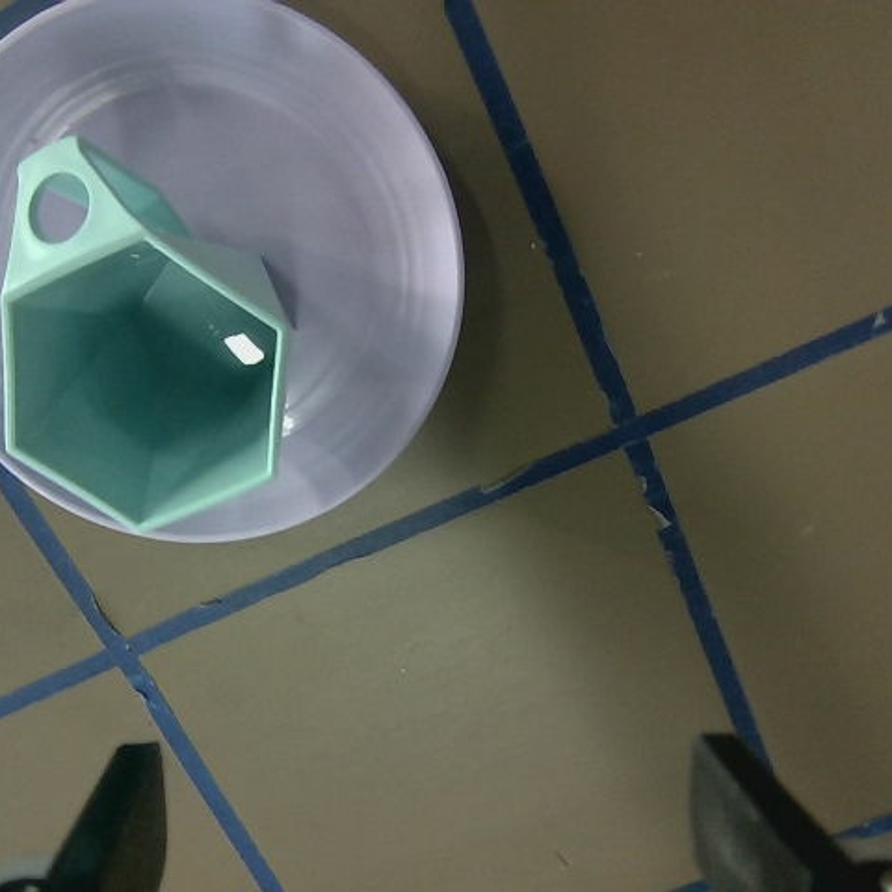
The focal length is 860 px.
[request] For alignment with the plate seen at (x=285, y=149), how much vertical motion in the tool frame does the gripper need?
[reply] A correction of 14.9 centimetres up.
[request] Which direction and how far sideways to align the fingertips with the plate seen at (x=285, y=149)?
[reply] Should be 3.9 centimetres to the left.
[request] Would the gripper still be short of the plate seen at (x=285, y=149) after advancing 27 centimetres in the direction it points?
[reply] No
